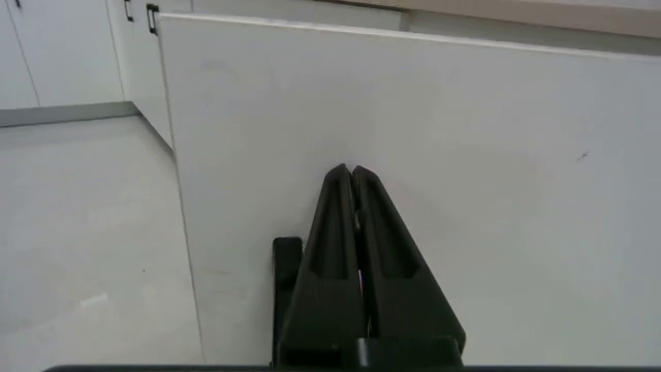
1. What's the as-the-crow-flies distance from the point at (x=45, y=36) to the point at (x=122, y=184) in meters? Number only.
0.90
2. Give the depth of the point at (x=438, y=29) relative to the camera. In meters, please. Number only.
0.38
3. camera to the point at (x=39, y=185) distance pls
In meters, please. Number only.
1.27
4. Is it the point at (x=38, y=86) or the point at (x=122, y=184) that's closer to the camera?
point at (x=122, y=184)
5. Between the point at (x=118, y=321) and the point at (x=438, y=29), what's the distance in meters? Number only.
0.89
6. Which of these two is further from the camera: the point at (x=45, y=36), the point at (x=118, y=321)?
point at (x=45, y=36)
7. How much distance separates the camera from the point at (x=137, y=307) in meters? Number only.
0.82
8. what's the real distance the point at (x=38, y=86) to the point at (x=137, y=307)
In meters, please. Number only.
1.46
